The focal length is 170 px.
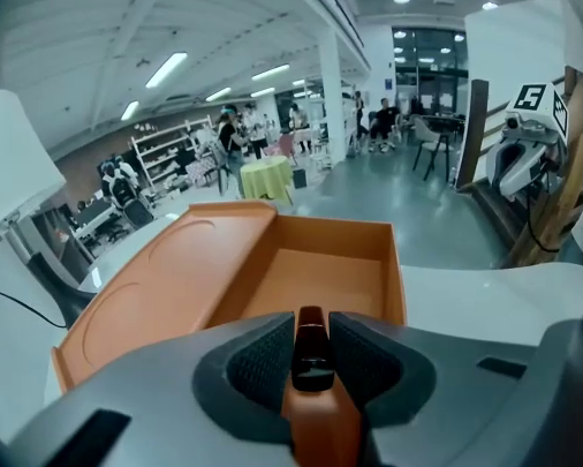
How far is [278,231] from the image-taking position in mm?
210

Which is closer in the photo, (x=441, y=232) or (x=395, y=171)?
(x=441, y=232)

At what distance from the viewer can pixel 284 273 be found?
199 millimetres

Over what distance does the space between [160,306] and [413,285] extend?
23.1 cm

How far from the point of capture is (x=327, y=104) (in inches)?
96.31

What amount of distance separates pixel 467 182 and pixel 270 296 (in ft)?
8.503

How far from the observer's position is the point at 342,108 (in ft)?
8.058

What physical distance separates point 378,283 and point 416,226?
1.643 metres

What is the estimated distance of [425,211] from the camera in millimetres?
1503

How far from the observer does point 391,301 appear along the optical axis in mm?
123

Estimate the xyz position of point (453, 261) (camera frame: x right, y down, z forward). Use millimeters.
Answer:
(1237, 229, 1007)

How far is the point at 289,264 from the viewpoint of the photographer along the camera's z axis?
0.683 ft

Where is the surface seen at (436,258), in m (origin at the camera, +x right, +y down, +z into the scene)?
(1.112, 0.209, 1.079)

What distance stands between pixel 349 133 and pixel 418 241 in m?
2.787

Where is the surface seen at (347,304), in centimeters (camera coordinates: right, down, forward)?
(5.3, 6.9, 15.5)

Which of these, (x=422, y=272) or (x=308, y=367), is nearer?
(x=308, y=367)

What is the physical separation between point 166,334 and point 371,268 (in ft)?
0.645

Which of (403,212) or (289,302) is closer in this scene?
(289,302)

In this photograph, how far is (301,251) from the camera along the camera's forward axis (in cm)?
22.2

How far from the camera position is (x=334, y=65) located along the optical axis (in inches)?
79.58

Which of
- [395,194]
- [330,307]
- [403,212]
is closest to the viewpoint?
[330,307]

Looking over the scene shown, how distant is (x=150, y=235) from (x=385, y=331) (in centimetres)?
48.5

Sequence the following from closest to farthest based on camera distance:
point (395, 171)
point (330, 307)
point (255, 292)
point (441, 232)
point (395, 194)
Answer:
point (330, 307), point (255, 292), point (441, 232), point (395, 194), point (395, 171)
